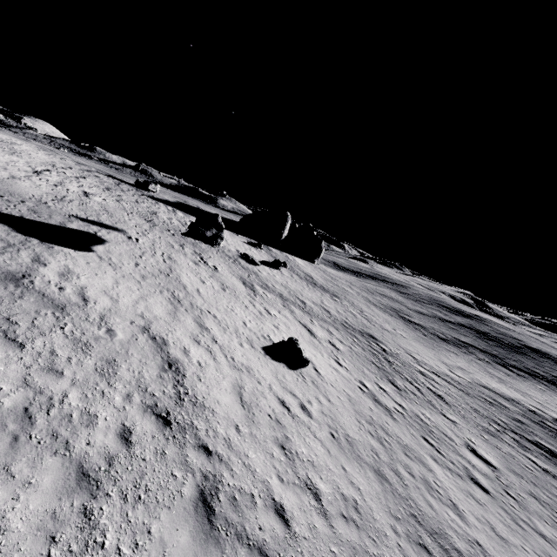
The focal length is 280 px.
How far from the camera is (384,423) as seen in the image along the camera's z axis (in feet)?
44.3

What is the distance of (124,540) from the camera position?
4863 millimetres

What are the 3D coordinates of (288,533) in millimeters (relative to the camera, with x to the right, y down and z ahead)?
(231, 5904, 6438)

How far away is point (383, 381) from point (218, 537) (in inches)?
605

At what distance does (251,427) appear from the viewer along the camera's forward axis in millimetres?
8828

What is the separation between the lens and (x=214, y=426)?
8109 mm

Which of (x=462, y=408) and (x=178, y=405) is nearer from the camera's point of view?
(x=178, y=405)

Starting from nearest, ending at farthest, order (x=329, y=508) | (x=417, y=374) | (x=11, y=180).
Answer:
(x=329, y=508) < (x=11, y=180) < (x=417, y=374)

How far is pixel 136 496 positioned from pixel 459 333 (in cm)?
5627

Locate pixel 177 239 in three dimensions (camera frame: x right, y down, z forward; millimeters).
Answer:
(-8527, -3285, 23625)

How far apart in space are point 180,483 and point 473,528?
10526 mm

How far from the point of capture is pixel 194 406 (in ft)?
27.5

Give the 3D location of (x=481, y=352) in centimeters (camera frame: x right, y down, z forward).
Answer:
(3067, 1123, 4203)

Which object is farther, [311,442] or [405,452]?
[405,452]

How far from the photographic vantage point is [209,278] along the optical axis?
63.3ft

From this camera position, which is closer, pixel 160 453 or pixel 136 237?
pixel 160 453

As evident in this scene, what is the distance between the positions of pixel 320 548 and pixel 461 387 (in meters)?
24.5

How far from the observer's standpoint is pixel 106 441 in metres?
6.14

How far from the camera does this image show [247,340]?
14055mm

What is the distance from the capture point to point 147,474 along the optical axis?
5.99 m

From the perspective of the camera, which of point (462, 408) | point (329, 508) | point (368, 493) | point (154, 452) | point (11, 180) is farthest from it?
point (462, 408)

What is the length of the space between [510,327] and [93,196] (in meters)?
92.8

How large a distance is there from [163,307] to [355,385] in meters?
11.2
